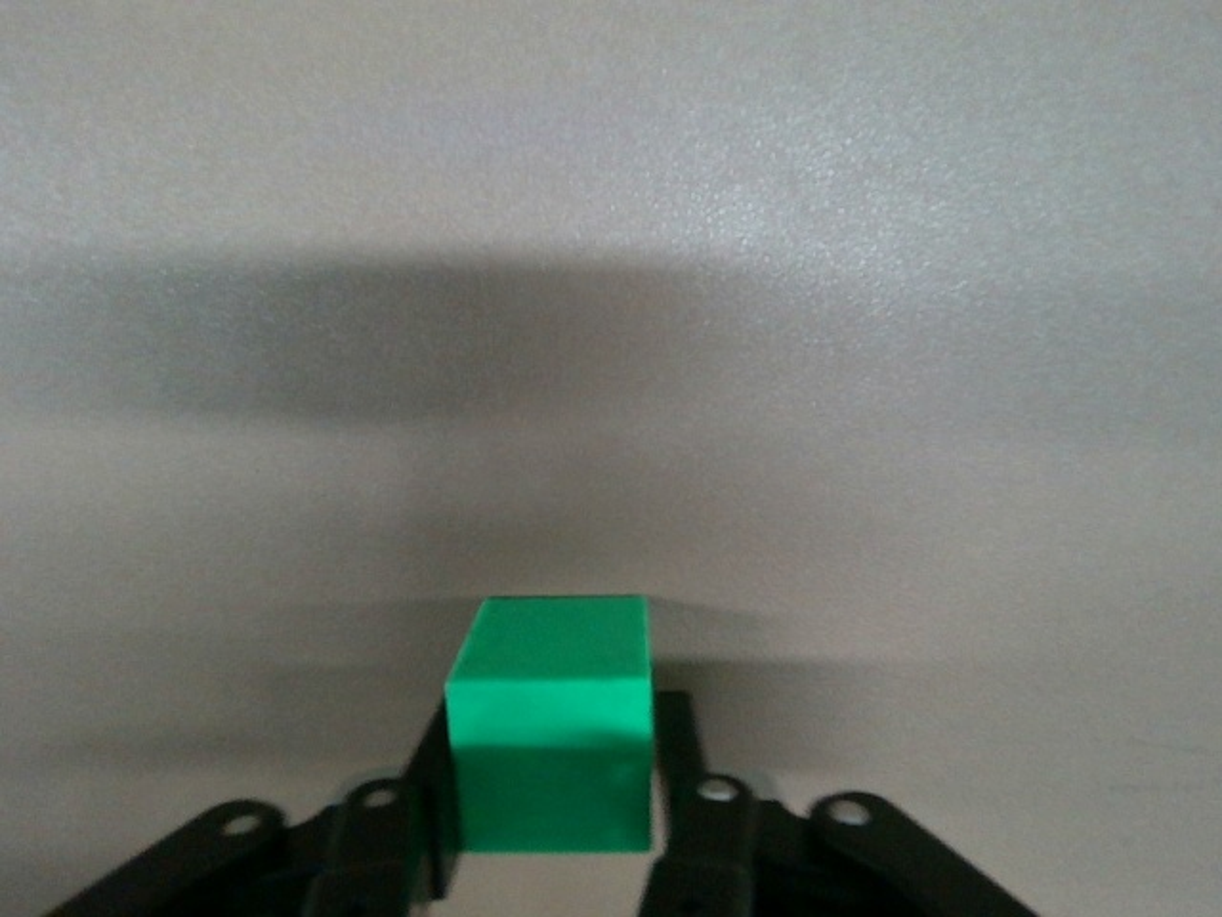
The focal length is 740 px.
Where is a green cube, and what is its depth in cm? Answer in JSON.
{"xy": [548, 688], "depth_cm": 12.4}
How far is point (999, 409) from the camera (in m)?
0.141
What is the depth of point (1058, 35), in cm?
12.5
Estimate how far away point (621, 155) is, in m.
0.131
